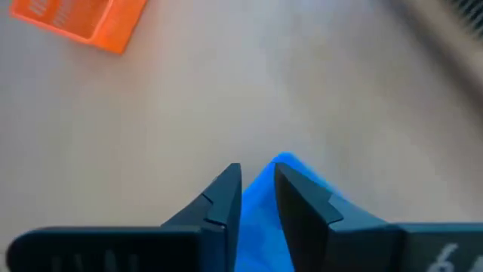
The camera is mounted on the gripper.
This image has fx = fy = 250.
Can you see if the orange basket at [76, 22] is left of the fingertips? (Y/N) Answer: Y
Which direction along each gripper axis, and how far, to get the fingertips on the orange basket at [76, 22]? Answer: 0.218 meters left, 0.084 meters up and 0.244 meters forward
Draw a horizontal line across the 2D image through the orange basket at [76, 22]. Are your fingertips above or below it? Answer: below
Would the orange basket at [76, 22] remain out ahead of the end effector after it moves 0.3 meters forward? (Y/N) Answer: N
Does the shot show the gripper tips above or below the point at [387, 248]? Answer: above
